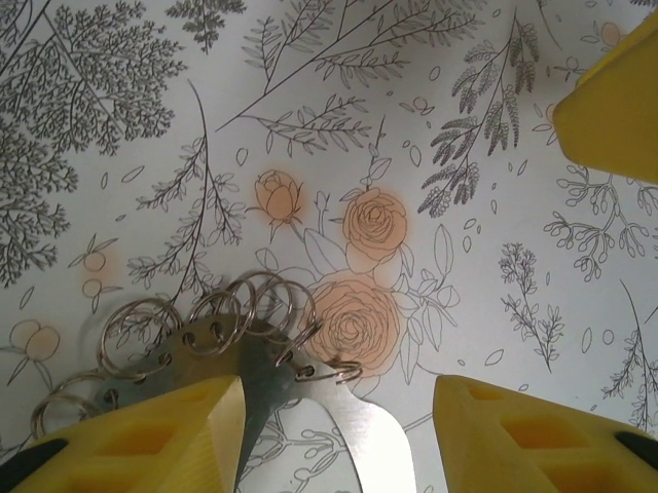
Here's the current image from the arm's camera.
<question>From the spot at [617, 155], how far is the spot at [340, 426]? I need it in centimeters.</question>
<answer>11.9 centimeters</answer>
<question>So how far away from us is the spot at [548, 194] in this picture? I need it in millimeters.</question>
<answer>177 millimeters</answer>
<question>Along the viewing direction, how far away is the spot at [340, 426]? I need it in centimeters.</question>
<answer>14.5 centimeters</answer>
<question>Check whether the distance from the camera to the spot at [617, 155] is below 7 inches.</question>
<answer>yes</answer>
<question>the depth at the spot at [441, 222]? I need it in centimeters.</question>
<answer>16.5 centimeters</answer>
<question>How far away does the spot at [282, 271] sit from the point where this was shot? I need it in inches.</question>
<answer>5.9 inches</answer>
